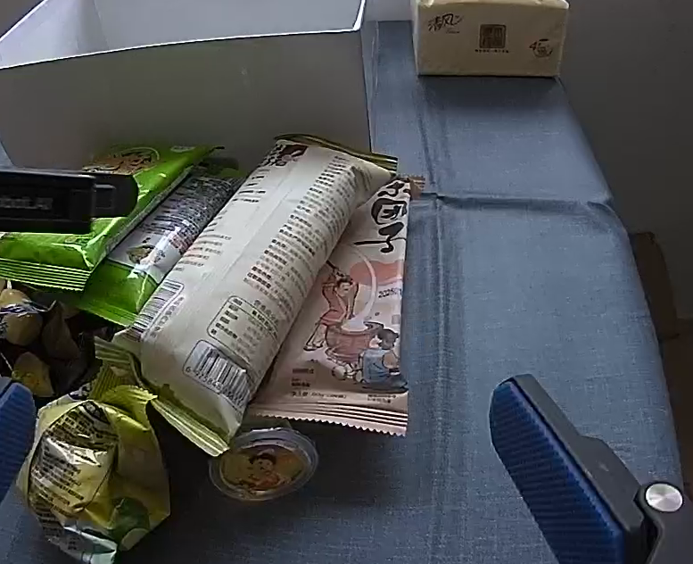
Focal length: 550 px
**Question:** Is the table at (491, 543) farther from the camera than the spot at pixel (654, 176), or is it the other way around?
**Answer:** spot at pixel (654, 176)

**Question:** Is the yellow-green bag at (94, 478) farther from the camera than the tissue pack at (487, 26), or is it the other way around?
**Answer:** tissue pack

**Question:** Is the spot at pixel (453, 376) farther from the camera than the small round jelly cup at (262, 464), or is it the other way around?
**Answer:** spot at pixel (453, 376)

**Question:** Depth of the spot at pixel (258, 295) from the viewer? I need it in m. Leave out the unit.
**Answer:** 0.238

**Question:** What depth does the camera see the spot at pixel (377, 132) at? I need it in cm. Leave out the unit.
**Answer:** 41.6

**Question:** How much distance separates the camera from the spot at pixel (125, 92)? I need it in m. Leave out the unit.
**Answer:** 0.317

